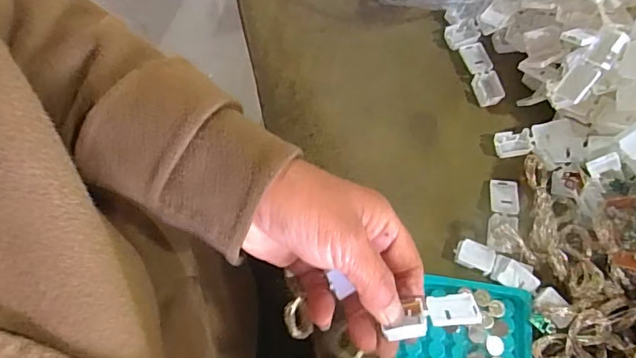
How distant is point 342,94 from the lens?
38.3 cm

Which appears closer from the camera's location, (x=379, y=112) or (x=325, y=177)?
(x=325, y=177)

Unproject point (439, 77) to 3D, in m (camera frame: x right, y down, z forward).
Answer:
(0.101, -0.084, 0.392)

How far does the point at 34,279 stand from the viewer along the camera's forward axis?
7.13 inches

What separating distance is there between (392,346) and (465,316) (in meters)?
0.045

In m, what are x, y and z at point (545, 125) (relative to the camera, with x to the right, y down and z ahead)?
(0.171, -0.040, 0.355)

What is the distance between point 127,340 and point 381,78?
10.81 inches

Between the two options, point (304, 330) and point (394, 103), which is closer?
point (304, 330)

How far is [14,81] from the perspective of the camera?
17.1cm

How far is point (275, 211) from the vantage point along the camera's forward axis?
0.241m

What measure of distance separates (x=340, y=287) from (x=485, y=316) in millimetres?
112

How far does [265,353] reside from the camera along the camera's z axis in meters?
0.535

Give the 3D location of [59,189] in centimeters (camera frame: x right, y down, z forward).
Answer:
(-9.8, 0.4, 17.9)

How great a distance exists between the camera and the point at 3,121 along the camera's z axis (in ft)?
0.545

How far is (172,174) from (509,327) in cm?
23.9

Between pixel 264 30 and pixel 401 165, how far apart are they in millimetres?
166

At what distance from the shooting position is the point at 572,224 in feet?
1.096

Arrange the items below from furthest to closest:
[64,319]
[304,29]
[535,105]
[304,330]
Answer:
[304,29]
[535,105]
[304,330]
[64,319]

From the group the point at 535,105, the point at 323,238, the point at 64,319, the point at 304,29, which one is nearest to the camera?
the point at 64,319

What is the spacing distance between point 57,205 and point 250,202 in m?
0.090

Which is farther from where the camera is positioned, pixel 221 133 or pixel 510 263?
pixel 510 263

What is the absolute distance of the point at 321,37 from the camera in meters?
0.407

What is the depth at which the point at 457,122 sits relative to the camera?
0.378 meters
